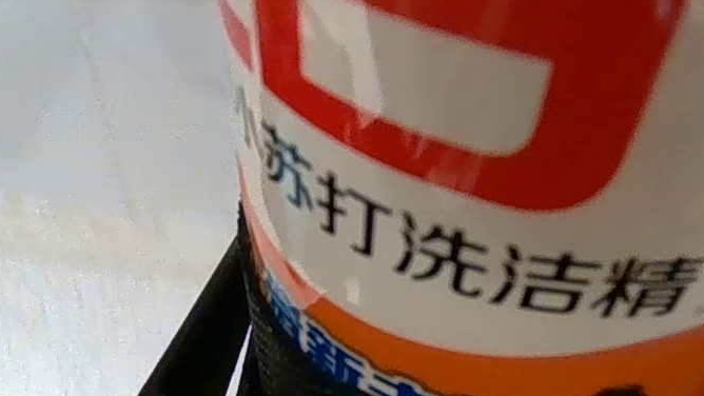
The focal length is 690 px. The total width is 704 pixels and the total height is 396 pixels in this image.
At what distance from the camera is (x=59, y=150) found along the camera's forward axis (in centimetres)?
47.7

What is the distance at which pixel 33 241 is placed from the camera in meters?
0.54

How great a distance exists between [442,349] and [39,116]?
446 mm

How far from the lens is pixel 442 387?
6.5cm

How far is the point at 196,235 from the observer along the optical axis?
525 millimetres

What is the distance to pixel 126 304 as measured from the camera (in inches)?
20.08

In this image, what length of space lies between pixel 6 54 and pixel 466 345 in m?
0.41

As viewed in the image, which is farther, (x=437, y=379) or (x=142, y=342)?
(x=142, y=342)

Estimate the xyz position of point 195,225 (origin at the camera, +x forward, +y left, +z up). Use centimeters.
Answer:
(52.1, 11.7, -2.2)

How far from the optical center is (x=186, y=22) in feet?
1.21

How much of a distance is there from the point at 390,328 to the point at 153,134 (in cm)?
41.0

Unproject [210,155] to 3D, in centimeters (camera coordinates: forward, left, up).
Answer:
(45.8, 9.3, 2.7)

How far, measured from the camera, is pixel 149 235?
529mm

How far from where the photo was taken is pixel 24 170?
1.636 ft

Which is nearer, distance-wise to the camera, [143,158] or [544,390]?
[544,390]

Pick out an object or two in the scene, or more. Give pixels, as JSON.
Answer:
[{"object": "detergent bottle", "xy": [499, 117]}]

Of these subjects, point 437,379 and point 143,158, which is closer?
point 437,379

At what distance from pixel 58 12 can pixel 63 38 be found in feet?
0.06
